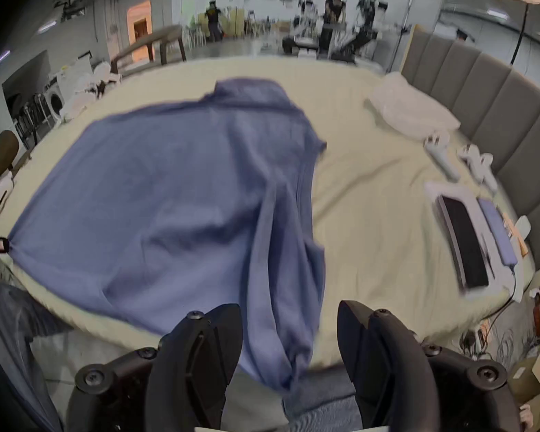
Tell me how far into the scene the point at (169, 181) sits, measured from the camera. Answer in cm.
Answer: 26.1 cm
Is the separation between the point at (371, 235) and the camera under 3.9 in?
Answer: no
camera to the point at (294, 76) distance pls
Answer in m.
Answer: 0.552 m
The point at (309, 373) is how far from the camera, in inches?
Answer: 5.3 in
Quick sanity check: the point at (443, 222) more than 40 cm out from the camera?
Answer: no
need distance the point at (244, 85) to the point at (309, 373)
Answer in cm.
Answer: 54.4 cm
